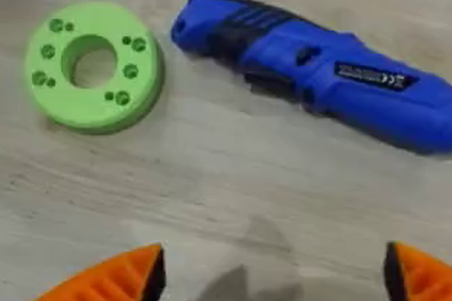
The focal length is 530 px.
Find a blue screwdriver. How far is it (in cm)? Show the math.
Location: (326, 71)
Edges: (327, 115), (358, 39)
Size in pixels = √((358 - 327)² + (115 - 39)²) = 82 px
True size ≈ 5.1 cm
Distance from the camera = focal length × true size / size in pixels = 530 × 5.1 / 82 = 33.0 cm
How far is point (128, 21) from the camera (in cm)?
35.3
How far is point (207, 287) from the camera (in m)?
0.351
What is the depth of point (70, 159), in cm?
36.3
